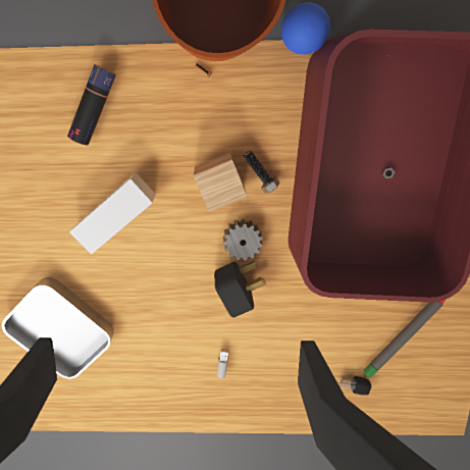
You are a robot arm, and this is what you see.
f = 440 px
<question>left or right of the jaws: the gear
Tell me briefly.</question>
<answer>Hmm, right.</answer>
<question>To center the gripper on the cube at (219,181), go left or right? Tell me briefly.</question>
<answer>Going by the photo, right.</answer>
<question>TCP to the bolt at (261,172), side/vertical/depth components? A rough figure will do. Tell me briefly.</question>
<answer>Shift 59 mm to the right, 0 mm up and 301 mm forward.</answer>
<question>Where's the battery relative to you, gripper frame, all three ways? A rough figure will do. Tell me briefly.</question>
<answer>Move 97 mm to the left, 62 mm up and 290 mm forward.</answer>
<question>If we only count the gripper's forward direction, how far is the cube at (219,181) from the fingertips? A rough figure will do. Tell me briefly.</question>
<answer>276 mm from the fingertips.</answer>
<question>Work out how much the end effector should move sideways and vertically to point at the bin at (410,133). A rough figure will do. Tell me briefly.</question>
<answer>Adjust 196 mm to the right and 37 mm up.</answer>
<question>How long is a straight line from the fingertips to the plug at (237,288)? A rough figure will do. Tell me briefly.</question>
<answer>294 mm away.</answer>
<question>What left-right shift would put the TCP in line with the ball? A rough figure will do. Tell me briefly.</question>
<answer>For the ball: 85 mm to the right.</answer>
